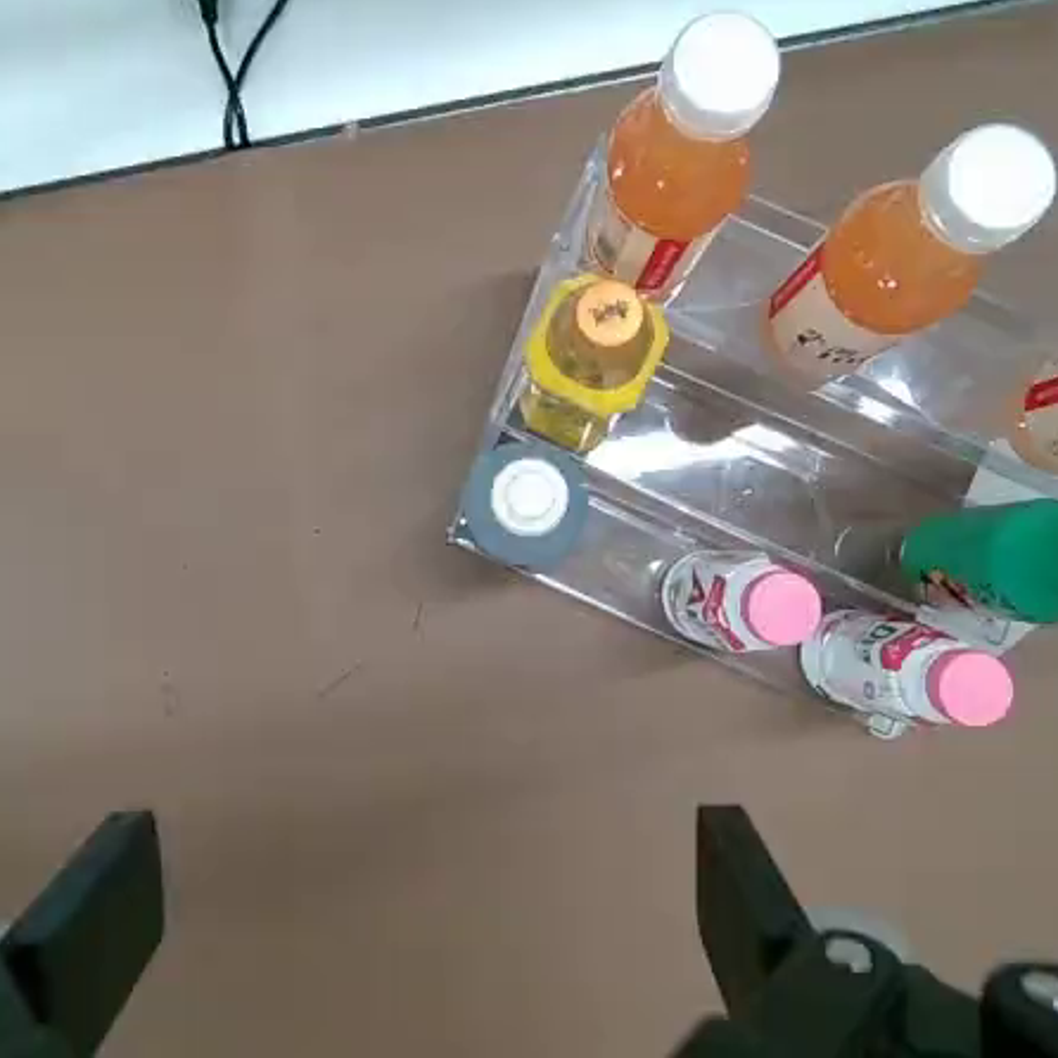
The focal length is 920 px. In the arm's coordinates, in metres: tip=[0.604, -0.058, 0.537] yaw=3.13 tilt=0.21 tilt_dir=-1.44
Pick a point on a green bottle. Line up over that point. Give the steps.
Green bottle: at (1035, 561)
Going straight down, the gripper lands at: (501, 632)
Gap right in the picture ≈ 0.272 m
Gap up in the picture ≈ 0.045 m
Picture right, in the arm's axes = (cos(yaw), sin(yaw)) = (cos(3.13), sin(3.13)) = (-1.000, 0.012)
Picture up, in the arm's axes = (-sin(yaw), cos(yaw)) = (-0.012, -1.000)
Move = gap right · picture right + gap up · picture up = 0.272 · (-1.000, 0.012) + 0.045 · (-0.012, -1.000) = (-0.273, -0.042) m
New position = tip + move = (0.604, -0.058) + (-0.273, -0.042) = (0.331, -0.100) m
Distance to move = √((-0.273)² + (-0.042)²) = 0.276 m
Lined up before moving (within 0.02 m)? 0.276 ≥ 0.02, so no
